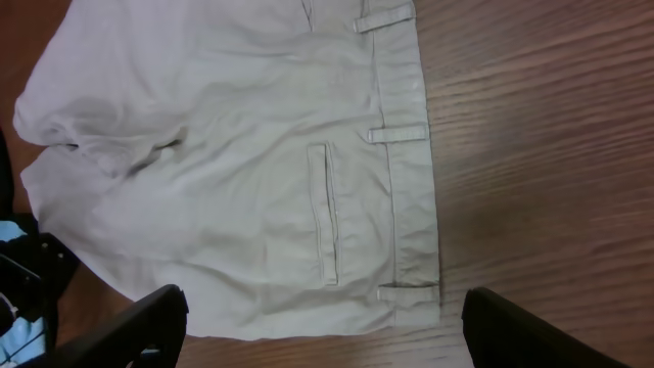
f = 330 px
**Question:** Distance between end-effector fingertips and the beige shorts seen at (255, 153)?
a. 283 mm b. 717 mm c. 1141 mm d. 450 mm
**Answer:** a

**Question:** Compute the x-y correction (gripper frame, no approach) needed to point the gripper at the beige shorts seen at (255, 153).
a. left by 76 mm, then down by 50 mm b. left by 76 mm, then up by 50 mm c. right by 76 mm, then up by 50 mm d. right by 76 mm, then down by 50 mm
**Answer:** a

